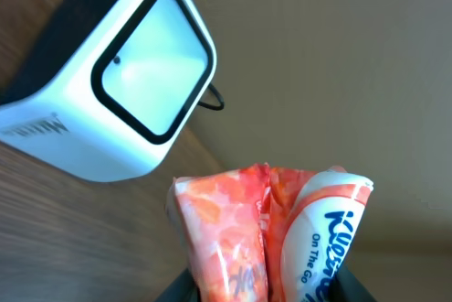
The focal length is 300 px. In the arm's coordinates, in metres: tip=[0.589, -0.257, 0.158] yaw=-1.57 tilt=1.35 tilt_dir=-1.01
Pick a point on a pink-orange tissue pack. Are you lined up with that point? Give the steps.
Pink-orange tissue pack: at (266, 219)
Spot straight below the gripper: left of the picture
Gap right in the picture ≈ -0.012 m, after correcting for the viewing angle (in raw pixels, the point is right of the landing spot)
Gap up in the picture ≈ 0.017 m
Picture right, in the arm's axes = (cos(yaw), sin(yaw)) = (cos(-1.57), sin(-1.57)) = (0.001, -1.000)
Picture up, in the arm's axes = (-sin(yaw), cos(yaw)) = (1.000, 0.001)
Move = gap right × picture right + gap up × picture up = -0.012 × (0.001, -1.000) + 0.017 × (1.000, 0.001) = (0.017, 0.012) m
Target = tip + move = (0.589, -0.257) + (0.017, 0.012) = (0.606, -0.245) m
Length of the move = √(0.017² + 0.012²) = 0.021 m
Lined up (within 0.02 m)? 0.021 ≥ 0.02, so no
